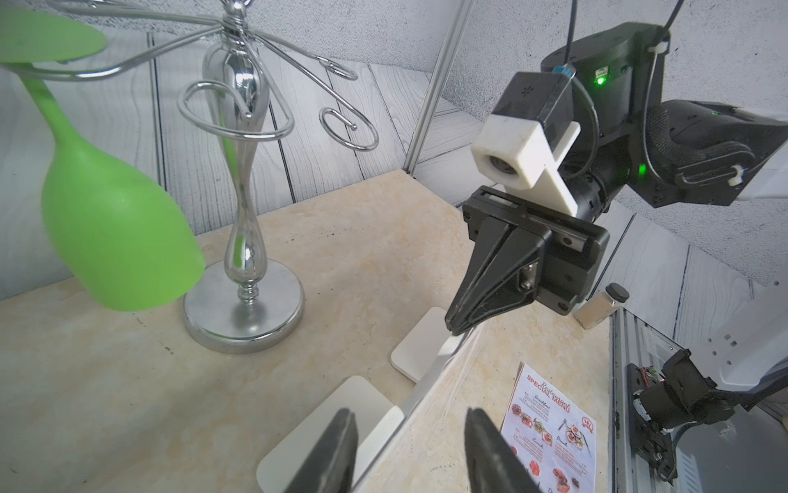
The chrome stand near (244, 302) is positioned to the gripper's left.
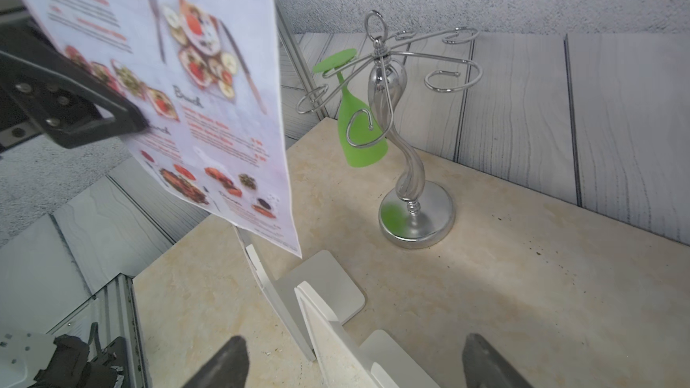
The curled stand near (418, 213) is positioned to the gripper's right.
